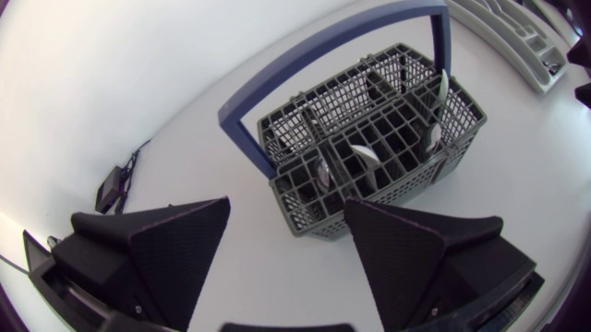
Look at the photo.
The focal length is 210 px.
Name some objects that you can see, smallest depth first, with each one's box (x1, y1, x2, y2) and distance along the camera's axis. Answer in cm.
1. metal spoon: [419, 124, 442, 161]; 14.1 cm
2. metal spoon: [433, 70, 449, 119]; 15.2 cm
3. metal spoon: [350, 145, 381, 191]; 15.8 cm
4. metal spoon: [314, 155, 332, 195]; 18.1 cm
5. gray cutlery basket: [258, 44, 486, 241]; 18.6 cm
6. black power adapter: [95, 140, 151, 214]; 58.2 cm

